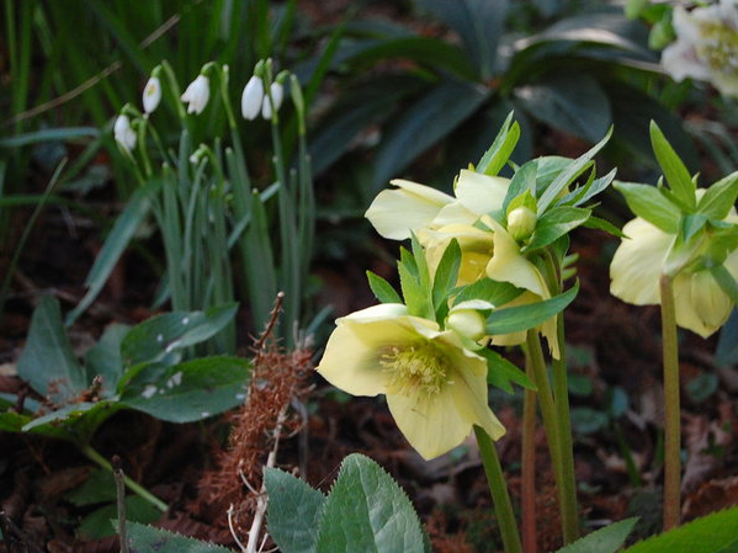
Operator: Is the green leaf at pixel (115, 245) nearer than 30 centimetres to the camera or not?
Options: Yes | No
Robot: No
